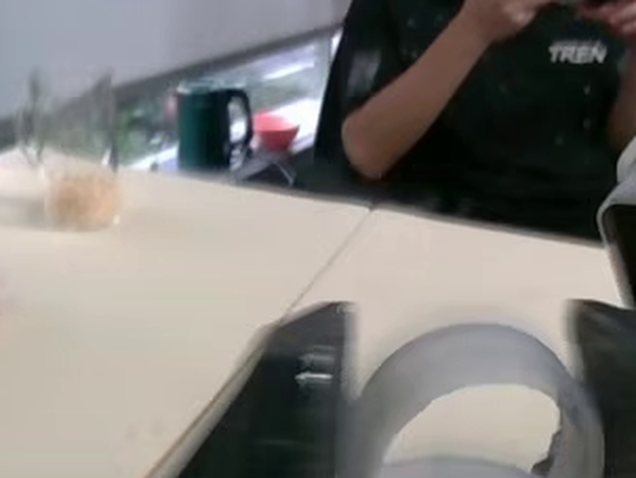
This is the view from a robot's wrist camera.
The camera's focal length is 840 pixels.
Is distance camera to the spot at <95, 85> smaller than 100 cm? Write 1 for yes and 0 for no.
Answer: 1
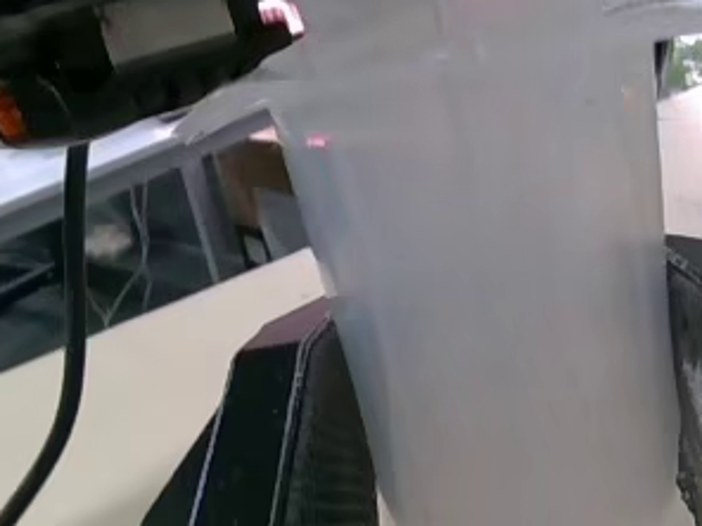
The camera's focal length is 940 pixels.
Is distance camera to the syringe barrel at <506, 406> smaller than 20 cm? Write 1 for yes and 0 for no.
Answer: 1
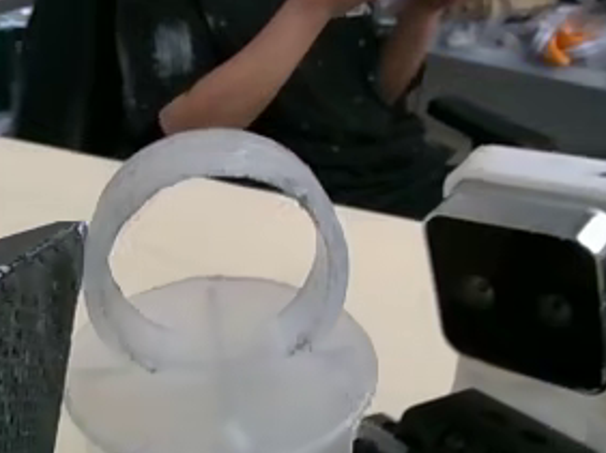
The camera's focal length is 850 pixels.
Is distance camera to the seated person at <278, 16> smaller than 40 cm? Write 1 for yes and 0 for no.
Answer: 0
